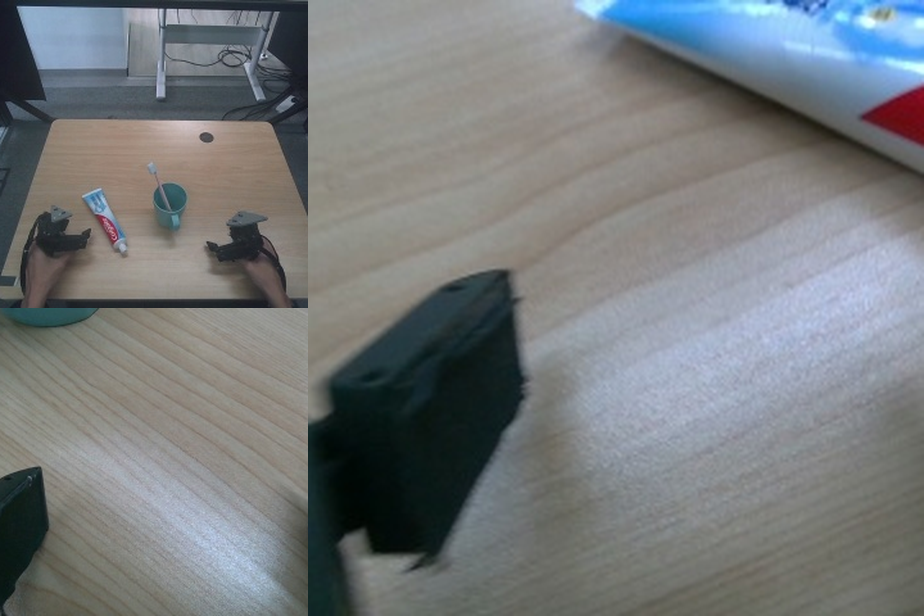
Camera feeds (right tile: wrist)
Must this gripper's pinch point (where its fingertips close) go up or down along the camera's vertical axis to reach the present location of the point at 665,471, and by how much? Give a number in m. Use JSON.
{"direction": "down", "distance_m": 0.030}

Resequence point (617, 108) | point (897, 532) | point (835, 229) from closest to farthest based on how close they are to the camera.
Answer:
point (897, 532) → point (835, 229) → point (617, 108)

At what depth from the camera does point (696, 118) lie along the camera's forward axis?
138mm

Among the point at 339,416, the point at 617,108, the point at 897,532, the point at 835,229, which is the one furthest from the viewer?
the point at 617,108

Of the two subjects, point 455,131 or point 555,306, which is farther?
point 455,131

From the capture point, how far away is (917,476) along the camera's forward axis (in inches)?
3.96

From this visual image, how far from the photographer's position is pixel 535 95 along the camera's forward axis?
0.147 m

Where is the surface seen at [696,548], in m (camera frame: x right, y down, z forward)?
(0.015, 0.045, 0.102)

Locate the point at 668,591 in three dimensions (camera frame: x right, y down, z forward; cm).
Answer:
(1.0, 5.1, 10.0)

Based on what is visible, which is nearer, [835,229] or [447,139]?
[835,229]

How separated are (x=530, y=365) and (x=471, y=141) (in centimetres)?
6.0

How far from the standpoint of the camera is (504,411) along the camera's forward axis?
94mm

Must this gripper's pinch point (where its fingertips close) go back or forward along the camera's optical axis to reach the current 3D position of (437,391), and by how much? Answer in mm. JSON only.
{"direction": "back", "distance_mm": 34}

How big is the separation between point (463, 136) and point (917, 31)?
4.22 inches

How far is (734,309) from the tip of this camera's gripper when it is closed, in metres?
0.010

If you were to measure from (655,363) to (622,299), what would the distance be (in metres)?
0.016

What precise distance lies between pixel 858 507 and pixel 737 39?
10.3 centimetres

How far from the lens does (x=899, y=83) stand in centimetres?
10.6

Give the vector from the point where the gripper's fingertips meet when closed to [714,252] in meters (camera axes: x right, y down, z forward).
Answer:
(-0.006, -0.014, 0.016)

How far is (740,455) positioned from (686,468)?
0.036 feet

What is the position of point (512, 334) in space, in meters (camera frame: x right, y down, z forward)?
(-0.016, 0.004, 0.095)

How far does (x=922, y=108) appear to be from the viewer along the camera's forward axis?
4.13 inches

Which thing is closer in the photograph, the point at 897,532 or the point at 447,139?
the point at 897,532

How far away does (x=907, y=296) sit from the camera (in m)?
0.114

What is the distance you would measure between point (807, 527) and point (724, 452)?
2.1 centimetres

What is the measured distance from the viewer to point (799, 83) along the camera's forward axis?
11.9cm

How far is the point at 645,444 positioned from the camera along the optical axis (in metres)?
0.110
